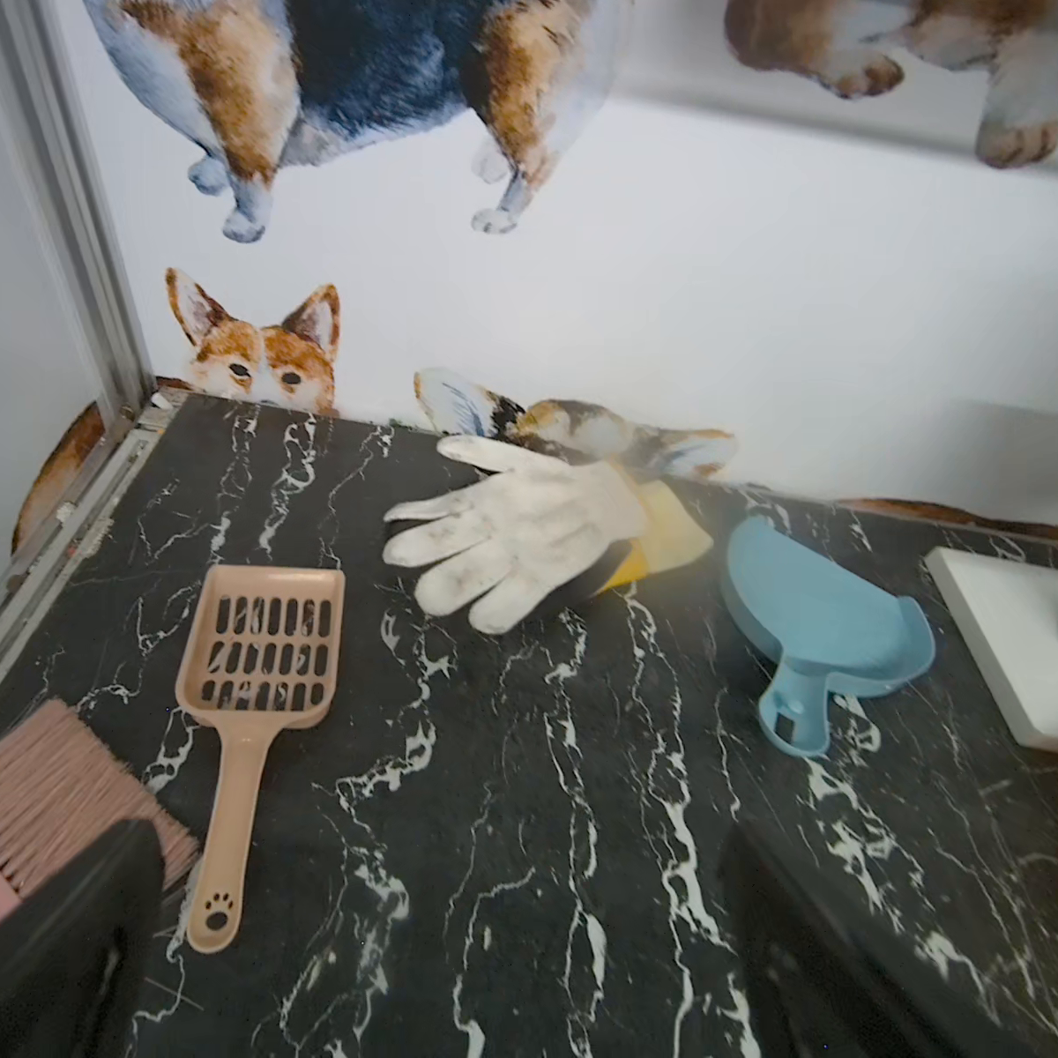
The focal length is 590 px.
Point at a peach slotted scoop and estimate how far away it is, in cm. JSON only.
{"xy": [260, 663], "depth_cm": 36.2}
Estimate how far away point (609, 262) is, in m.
0.441
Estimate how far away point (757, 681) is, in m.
0.392
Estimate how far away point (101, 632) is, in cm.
36.6
